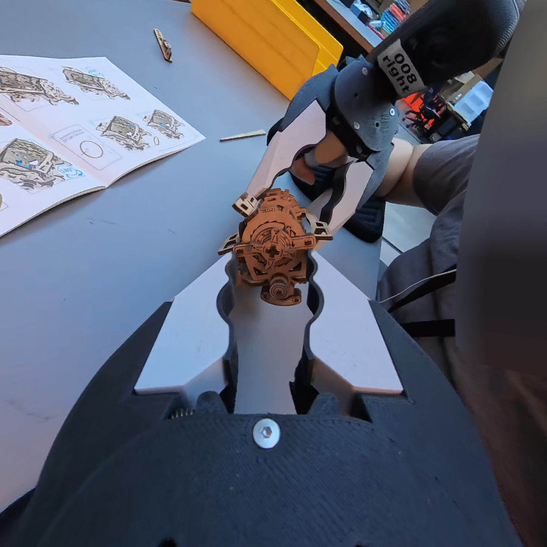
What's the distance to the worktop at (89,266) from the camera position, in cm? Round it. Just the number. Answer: 16
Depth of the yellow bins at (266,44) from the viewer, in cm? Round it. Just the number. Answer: 45
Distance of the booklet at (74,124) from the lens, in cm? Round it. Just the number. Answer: 20
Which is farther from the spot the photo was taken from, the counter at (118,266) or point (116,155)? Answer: point (116,155)
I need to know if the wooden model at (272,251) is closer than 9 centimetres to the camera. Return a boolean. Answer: False
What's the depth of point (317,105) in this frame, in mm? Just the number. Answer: 181
